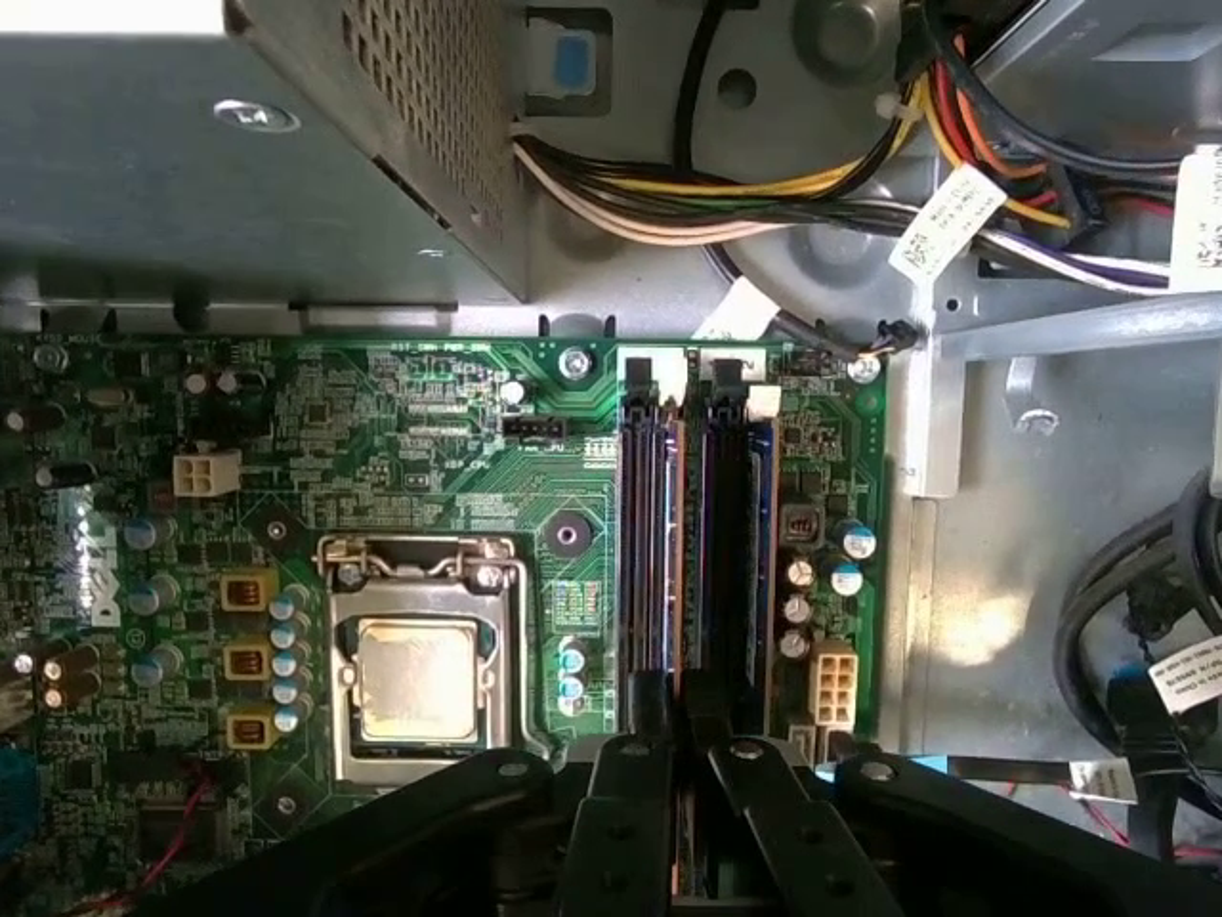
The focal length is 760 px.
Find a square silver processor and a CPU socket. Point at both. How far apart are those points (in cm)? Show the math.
Square silver processor: pixel (417, 663), depth ≈ 19.3 cm
CPU socket: pixel (426, 610), depth ≈ 19.2 cm
Offset across the image ≈ 1.4 cm
Depth offset = 19.3 - 19.2 = 0.1 cm
Distance = √(offset across the image² + depth offset²) = √(1.4² + 0.1²) = 1.4 cm
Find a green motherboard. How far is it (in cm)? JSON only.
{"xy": [316, 568], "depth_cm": 19.4}
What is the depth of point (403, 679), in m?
0.193
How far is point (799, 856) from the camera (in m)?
0.082
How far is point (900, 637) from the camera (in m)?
0.209
